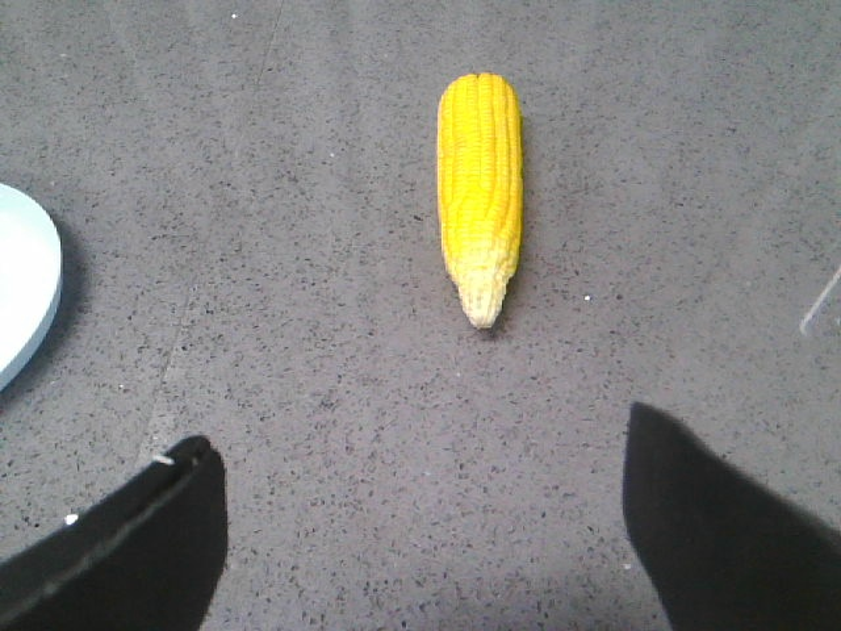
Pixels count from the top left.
The corn sits 360 mm from the camera.
Taken left-right from the claw, the corn is located 31 mm to the right.
Measured left/right from the fingertips, the plate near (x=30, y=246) sits 223 mm to the left.
The vertical component of the corn's offset from the gripper axis, in the wrist image, is 22 mm up.
